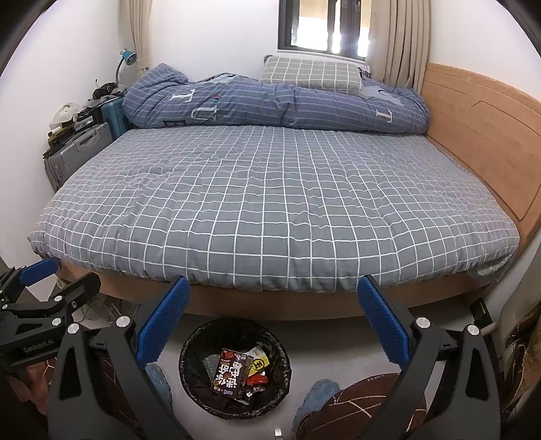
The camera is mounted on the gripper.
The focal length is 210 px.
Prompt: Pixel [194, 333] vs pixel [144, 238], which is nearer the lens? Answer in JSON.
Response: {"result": "pixel [144, 238]"}

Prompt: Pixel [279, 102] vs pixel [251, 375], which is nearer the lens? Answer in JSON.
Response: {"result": "pixel [251, 375]"}

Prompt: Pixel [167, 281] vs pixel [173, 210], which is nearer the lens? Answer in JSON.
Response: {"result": "pixel [167, 281]"}

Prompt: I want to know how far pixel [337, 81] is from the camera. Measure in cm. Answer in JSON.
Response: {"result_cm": 93.4}

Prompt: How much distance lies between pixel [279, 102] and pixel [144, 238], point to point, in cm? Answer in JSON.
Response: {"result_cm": 85.9}

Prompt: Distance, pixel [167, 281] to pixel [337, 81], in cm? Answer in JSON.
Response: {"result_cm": 120.1}

